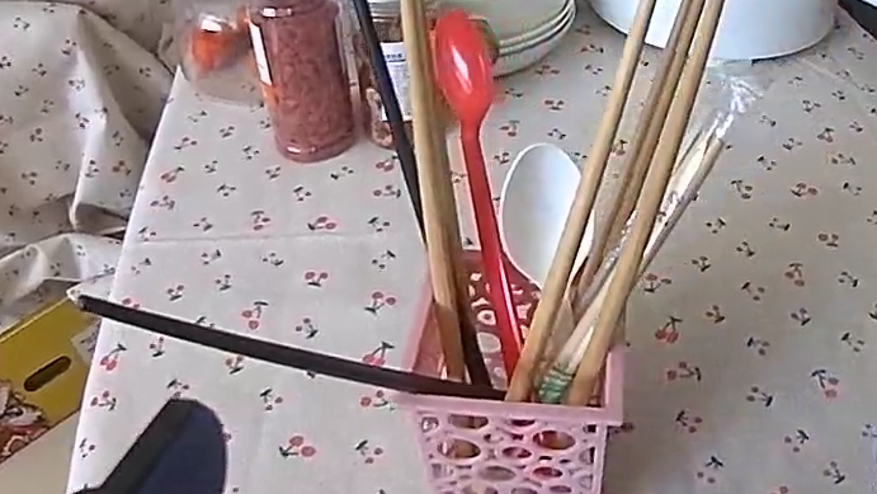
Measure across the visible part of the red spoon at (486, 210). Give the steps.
Real size ≈ 14.0 cm
Edges: (452, 10), (513, 367)
Size in the image = √((513 - 452)² + (367 - 10)²) = 362 px
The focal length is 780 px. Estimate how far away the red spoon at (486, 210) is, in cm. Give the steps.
Distance from the camera = focal length · real size / size in the image = 780 · 14.0 / 362 = 30.2 cm
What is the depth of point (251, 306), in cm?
39.8
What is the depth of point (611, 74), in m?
0.577
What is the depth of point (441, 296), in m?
0.282
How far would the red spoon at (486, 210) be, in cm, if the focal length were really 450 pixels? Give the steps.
Distance from the camera = focal length · real size / size in the image = 450 · 14.0 / 362 = 17.4 cm
